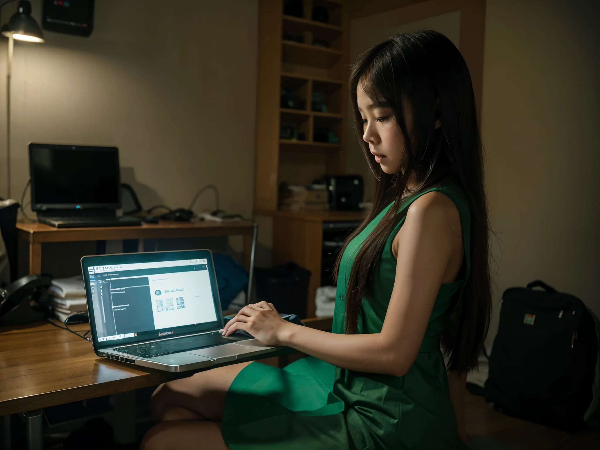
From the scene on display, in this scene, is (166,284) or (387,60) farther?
(166,284)

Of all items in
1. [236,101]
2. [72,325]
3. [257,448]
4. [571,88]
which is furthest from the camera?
[236,101]

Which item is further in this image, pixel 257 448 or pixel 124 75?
pixel 124 75

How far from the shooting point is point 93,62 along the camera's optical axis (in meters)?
2.88

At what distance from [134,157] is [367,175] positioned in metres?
1.86

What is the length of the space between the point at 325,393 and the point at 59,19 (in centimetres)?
249

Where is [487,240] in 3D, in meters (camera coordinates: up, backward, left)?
(-0.03, -1.08, -0.39)

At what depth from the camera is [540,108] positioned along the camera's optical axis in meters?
2.96

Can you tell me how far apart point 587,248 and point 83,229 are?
2.55m

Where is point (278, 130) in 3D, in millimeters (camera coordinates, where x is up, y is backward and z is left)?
(638, -3486, 143)

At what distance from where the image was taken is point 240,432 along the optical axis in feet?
3.21

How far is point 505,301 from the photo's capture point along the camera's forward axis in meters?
2.70

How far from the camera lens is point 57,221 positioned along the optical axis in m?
2.15

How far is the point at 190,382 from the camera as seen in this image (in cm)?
121

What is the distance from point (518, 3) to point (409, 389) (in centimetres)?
277

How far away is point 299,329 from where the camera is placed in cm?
105

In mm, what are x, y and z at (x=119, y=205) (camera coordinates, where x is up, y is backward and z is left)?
(96, -2506, 878)

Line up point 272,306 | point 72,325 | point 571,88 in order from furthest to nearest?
point 571,88 > point 72,325 > point 272,306

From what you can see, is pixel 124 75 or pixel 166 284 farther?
pixel 124 75

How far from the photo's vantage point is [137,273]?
131 centimetres

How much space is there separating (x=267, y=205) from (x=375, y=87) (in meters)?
2.62

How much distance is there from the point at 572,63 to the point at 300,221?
1.78 m

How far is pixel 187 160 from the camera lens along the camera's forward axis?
10.9ft
